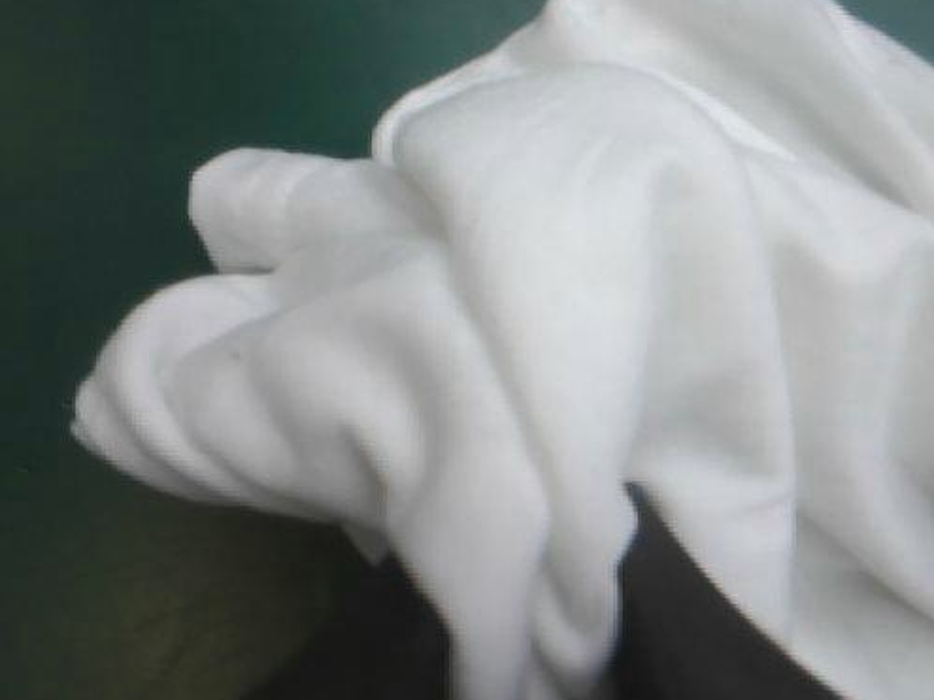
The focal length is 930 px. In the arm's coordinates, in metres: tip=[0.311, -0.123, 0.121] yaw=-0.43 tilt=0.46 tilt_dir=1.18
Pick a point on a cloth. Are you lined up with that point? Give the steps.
Cloth: at (850, 397)
Where the gripper would land: (546, 549)
Offset right in the picture ≈ 0.044 m
Offset up in the picture ≈ 0.018 m
Picture right, in the arm's axes = (cos(yaw), sin(yaw)) = (cos(-0.43), sin(-0.43)) = (0.909, -0.417)
Picture up, in the arm's axes = (-sin(yaw), cos(yaw)) = (0.417, 0.909)
Move = offset right × picture right + offset up × picture up = 0.044 × (0.909, -0.417) + 0.018 × (0.417, 0.909) = (0.048, -0.002) m
Goal = tip + move = (0.311, -0.123) + (0.048, -0.002) = (0.359, -0.125) m
Length of the move = √(0.048² + (-0.002)²) = 0.048 m
Lined up (within 0.02 m)? 0.048 ≥ 0.02, so no
